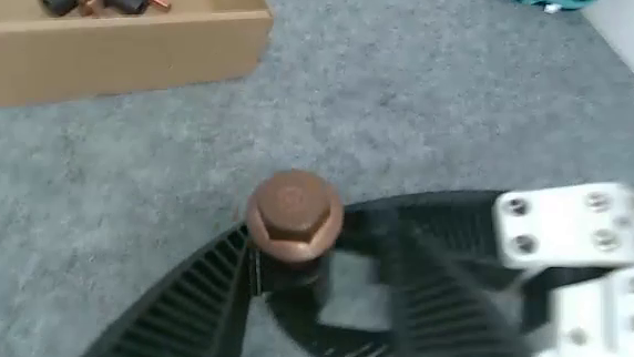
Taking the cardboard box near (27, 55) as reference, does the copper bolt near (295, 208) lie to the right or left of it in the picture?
right
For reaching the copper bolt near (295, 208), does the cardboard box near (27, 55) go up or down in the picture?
down
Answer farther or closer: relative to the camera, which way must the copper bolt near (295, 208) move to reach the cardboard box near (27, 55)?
farther
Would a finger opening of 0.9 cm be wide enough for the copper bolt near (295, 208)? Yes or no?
no
